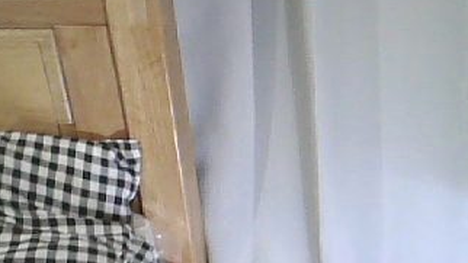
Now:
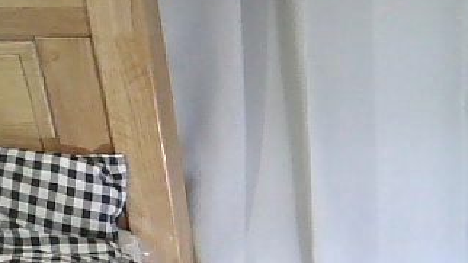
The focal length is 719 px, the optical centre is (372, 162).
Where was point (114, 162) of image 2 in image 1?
[128, 147]
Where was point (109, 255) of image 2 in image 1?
[124, 236]
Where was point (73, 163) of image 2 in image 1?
[89, 148]
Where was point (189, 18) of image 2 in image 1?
[201, 9]
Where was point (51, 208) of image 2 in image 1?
[68, 191]
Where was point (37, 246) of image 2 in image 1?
[54, 227]
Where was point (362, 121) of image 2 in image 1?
[368, 110]
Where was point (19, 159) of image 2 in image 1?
[37, 143]
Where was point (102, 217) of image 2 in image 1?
[117, 200]
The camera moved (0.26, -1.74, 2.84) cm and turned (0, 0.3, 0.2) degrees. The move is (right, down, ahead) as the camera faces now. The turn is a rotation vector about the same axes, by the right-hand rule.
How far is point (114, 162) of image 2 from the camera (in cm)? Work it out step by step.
Match in image 1: (128, 147)
Lens distortion: small
With the camera's turn undone = (128, 147) rotated by (0, -0.3, -0.2) degrees = (124, 148)
Disparity in y = 148 - 162 = -14 px
Pixels from centre = 148 - 162 = -14 px
Depth = (focal length * move down - pixels from centre * move ahead) / disparity = (719 * (-1.74) - (-14) * 2.84) / (-14) = (-1251.06 - (-39.76)) / (-14) = -1211.3 / (-14) = 86.5 cm
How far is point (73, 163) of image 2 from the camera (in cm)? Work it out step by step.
Match in image 1: (89, 148)
Lens distortion: small
With the camera's turn undone = (89, 148) rotated by (0, -0.3, -0.2) degrees = (85, 149)
Disparity in y = 149 - 163 = -14 px
Pixels from centre = 149 - 162 = -13 px
Depth = (focal length * move down - pixels from centre * move ahead) / disparity = (719 * (-1.74) - (-13) * 2.84) / (-14) = (-1251.06 - (-36.92)) / (-14) = -1214.14 / (-14) = 86.7 cm
